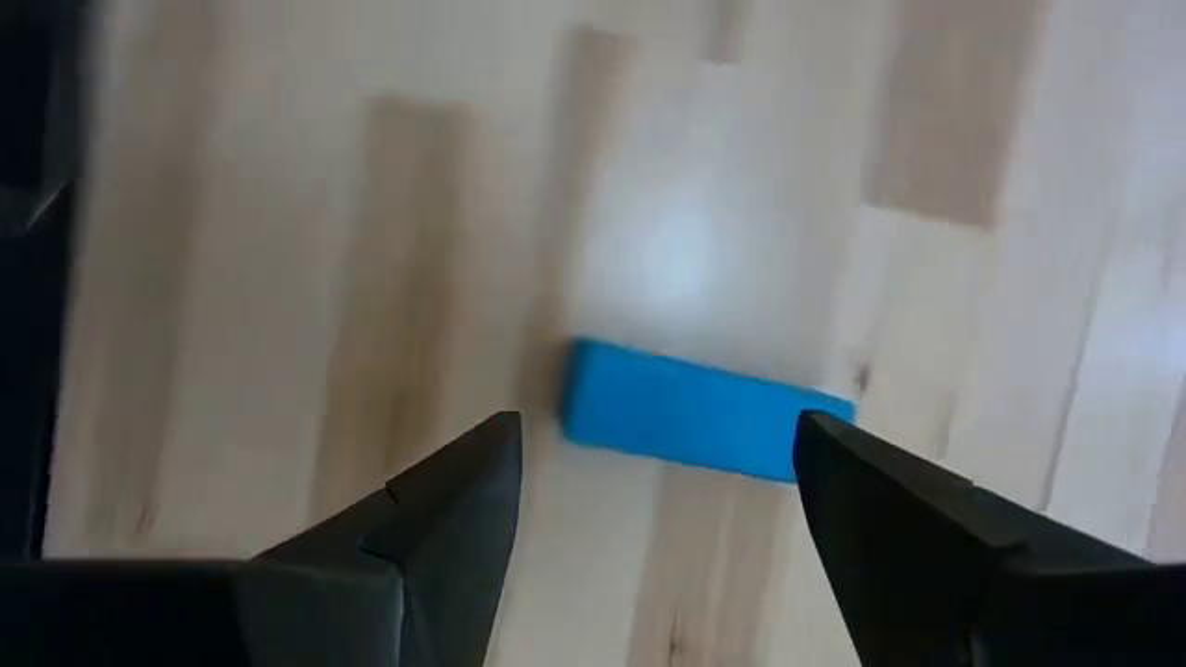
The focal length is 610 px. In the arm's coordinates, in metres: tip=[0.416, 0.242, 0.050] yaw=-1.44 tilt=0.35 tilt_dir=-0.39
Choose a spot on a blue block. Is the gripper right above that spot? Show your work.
Blue block: pixel (705, 412)
Spot straight below the gripper: (614, 403)
Error right in the picture ≈ 0.024 m
Error up in the picture ≈ -0.003 m
Picture right, in the arm's axes = (cos(yaw), sin(yaw)) = (cos(-1.44), sin(-1.44)) = (0.130, -0.991)
Picture up, in the arm's axes = (-sin(yaw), cos(yaw)) = (0.991, 0.130)
Move = error right × picture right + error up × picture up = 0.024 × (0.130, -0.991) + (-0.003) × (0.991, 0.130) = (0.000, -0.024) m
Goal = tip + move = (0.416, 0.242) + (0.000, -0.024) = (0.416, 0.218) m
Length of the move = √(0.000² + (-0.024)²) = 0.024 m
Lined up (within 0.02 m)? 0.024 ≥ 0.02, so no
